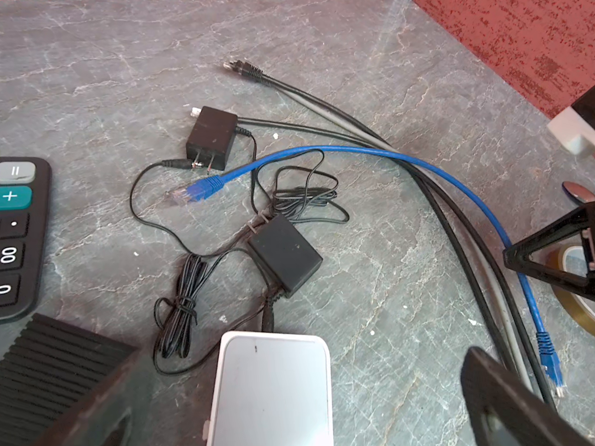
Q: gripper left of the black adapter at [212, 136]?
A: No.
Q: In this wrist-camera image, is the white switch at [274, 398] closer to the camera than the black adapter at [212, 136] or farther from it?
A: Closer.
Q: Is the white switch at [274, 398] located up or down from the black adapter at [212, 136], as seen in the picture?
A: Down.
